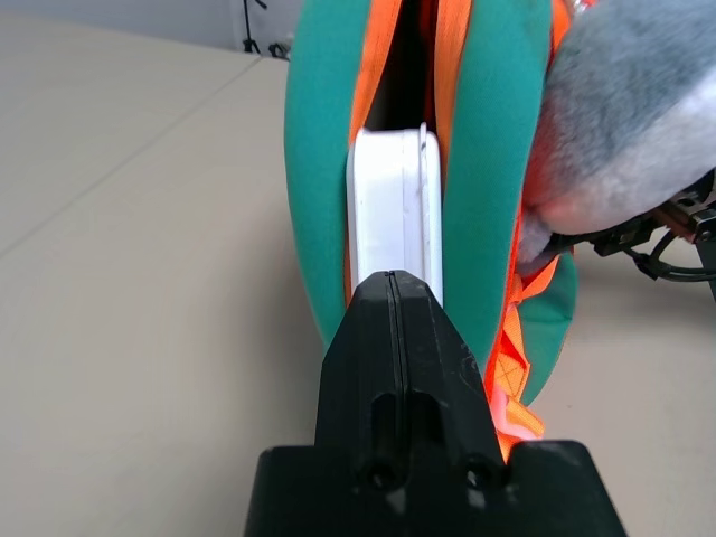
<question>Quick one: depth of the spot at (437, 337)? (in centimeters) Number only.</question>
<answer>9.2</answer>
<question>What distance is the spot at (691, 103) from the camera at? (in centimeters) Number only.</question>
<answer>12.2</answer>
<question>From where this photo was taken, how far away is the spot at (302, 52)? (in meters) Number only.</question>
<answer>0.153</answer>
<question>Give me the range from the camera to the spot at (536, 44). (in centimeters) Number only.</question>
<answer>13.5</answer>
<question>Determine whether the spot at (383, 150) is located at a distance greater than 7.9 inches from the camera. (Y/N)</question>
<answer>N</answer>
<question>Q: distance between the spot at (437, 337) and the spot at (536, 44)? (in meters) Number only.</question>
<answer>0.102</answer>
